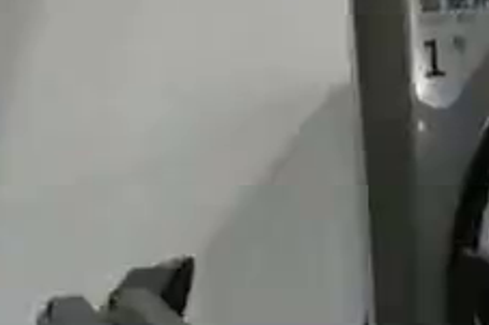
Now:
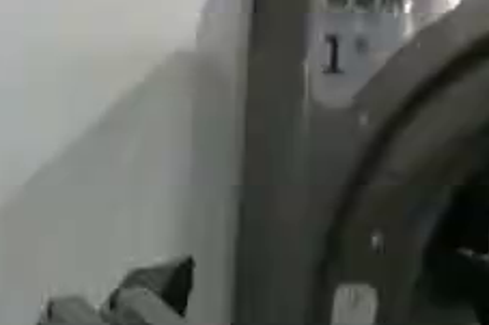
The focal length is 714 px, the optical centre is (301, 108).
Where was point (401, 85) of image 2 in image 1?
out of view
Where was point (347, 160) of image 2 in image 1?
[463, 154]
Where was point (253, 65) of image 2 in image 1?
[365, 82]
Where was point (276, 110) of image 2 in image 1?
[390, 119]
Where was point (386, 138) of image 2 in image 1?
out of view
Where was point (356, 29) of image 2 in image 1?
[453, 30]
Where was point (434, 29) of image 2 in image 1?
out of view
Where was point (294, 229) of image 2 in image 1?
[421, 226]
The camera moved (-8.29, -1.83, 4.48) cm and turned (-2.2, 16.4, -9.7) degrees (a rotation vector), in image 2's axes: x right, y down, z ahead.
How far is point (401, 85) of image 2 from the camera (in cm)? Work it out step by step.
Match in image 1: out of view, so can't triangulate
Depth ~ 60.5 cm
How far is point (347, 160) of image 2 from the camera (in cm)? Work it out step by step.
Match in image 1: (463, 154)
Lens distortion: small
Without the rotation = (463, 154) rotated by (2.2, -16.4, 9.7) degrees = (249, 135)
Parallax in x = 249 - 347 = -98 px
Pixels from centre = 249 - 301 = -52 px
Depth = (focal length * move right - pixels from centre * move ahead) / parallax = (714 * (-8.29) - (-52) * 4.48) / (-98) = (-5919.06 - (-232.96)) / (-98) = -5686.1 / (-98) = 58.0 cm
